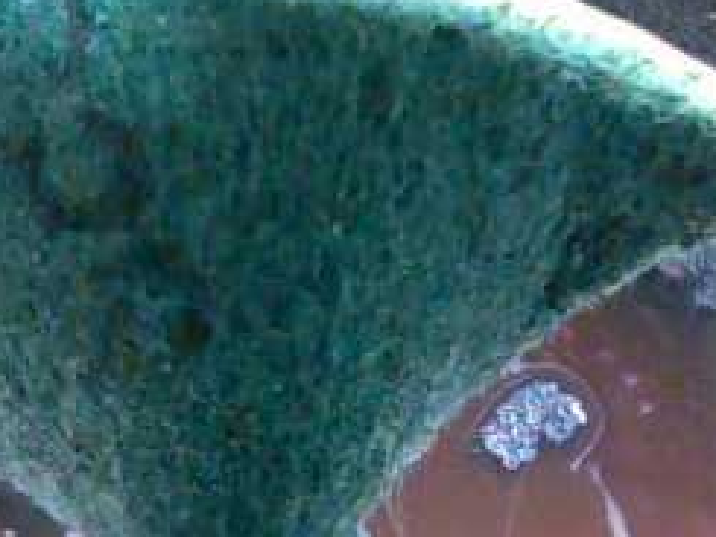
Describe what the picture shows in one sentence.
A large dark green, fibrous-looking mass with pale edges fills most of the view, beside a reddish-brown area holding a small clump of bluish-white grains and a thin curved strand.
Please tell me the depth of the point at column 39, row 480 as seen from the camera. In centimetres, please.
7.3 cm
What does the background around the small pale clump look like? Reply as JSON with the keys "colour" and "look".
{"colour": "reddish-brown", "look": "mostly plain, with a few pale specks and thin strands"}
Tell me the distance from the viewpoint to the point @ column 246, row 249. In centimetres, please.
6.1 cm
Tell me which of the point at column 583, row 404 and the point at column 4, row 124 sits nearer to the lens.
the point at column 4, row 124
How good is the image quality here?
The image is soft and grainy, with a very bright pale edge at the top right.
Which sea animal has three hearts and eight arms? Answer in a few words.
The octopus
